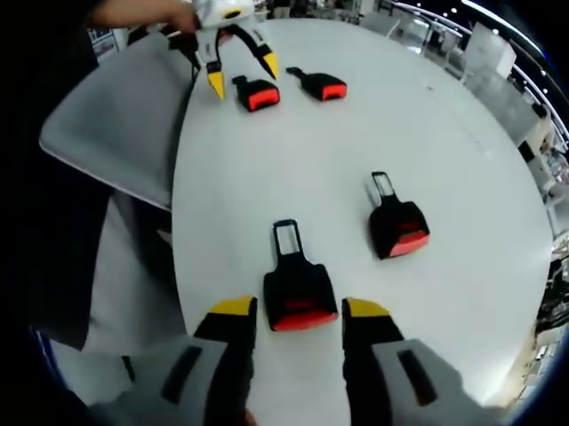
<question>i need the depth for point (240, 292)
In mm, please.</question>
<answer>141 mm</answer>
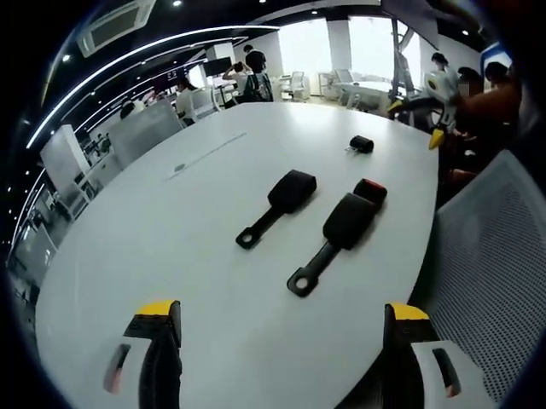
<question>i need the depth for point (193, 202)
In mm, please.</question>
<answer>331 mm</answer>
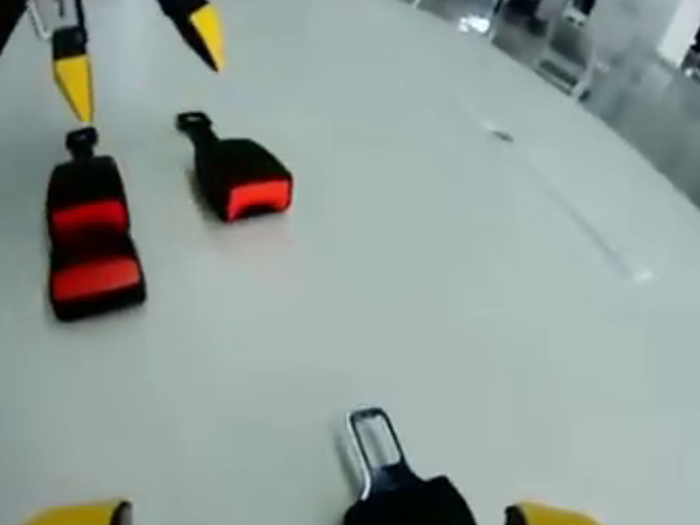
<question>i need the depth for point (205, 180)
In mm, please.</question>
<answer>288 mm</answer>
